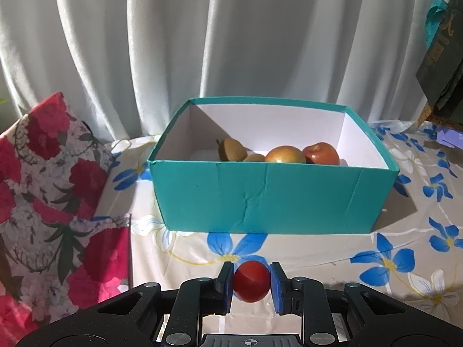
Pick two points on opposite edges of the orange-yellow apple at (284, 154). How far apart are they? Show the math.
True span ≈ 5.3 cm
Edge pixels: (267, 154), (303, 154)
Apparent span = 303 - 267 = 36 px
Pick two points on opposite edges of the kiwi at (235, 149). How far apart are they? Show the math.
True span ≈ 4.9 cm
Edge pixels: (218, 149), (246, 149)
Apparent span = 246 - 218 = 28 px
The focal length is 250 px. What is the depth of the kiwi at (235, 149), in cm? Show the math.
Distance = focal length · true span / apparent span = 250 · 4.9 / 28 = 43.8 cm
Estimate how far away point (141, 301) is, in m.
0.08
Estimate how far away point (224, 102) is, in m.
0.39
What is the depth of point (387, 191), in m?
0.26
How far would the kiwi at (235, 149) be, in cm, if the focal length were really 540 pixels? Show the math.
Distance = focal length · true span / apparent span = 540 · 4.9 / 28 = 94.5 cm
